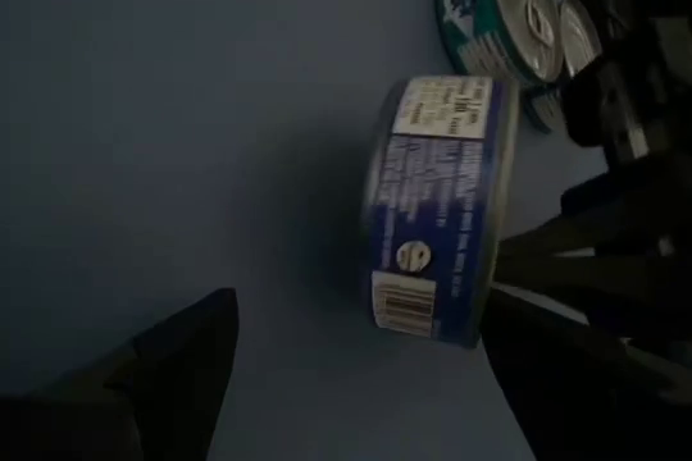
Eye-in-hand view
Q: Scanning this photo from top to bottom, which do you reach first, the blue-labelled can seen at (447,127) or the silver-topped can seen at (499,32)?
A: the silver-topped can
Q: Which direction, left or right, do you sweep the silver-topped can seen at (499,32) to get it farther from the gripper, as the camera sees it?
A: right
Q: A list sorted from nearest to farthest from the camera puts the blue-labelled can seen at (447,127) before the silver-topped can seen at (499,32). Is that order wrong or correct?
A: correct
